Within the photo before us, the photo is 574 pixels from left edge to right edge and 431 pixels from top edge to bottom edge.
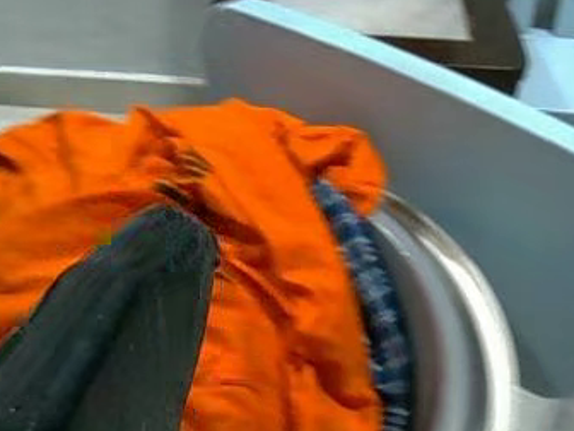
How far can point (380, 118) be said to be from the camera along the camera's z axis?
1.540 ft

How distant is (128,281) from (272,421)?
11.42 inches

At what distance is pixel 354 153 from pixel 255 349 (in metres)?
0.15

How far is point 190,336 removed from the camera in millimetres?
94

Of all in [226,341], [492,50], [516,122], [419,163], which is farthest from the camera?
[492,50]

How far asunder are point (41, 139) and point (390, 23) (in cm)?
57.2

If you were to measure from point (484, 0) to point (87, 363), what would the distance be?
0.99 metres

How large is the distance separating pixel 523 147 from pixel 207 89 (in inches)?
10.50

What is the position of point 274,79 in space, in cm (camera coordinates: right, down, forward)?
(-0.8, -10.0, 51.8)

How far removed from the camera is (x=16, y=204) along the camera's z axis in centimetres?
43.0

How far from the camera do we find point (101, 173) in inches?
16.39

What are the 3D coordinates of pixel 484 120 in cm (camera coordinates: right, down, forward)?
(12.2, -5.9, 41.8)

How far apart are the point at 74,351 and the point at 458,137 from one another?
1.300 feet

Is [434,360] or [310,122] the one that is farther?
[310,122]

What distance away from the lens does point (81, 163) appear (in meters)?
0.43

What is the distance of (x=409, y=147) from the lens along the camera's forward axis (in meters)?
0.46

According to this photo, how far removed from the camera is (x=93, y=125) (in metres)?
0.47

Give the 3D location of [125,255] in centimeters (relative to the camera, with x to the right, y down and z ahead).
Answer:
(-1.8, 0.5, 8.1)

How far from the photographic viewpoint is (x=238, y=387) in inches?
13.53

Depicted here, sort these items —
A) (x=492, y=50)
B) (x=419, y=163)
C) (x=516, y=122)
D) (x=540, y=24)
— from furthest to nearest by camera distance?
(x=540, y=24) > (x=492, y=50) > (x=419, y=163) > (x=516, y=122)

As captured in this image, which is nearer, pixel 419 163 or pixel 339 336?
pixel 339 336

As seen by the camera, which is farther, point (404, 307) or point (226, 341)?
point (404, 307)

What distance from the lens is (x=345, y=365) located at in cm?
39.4
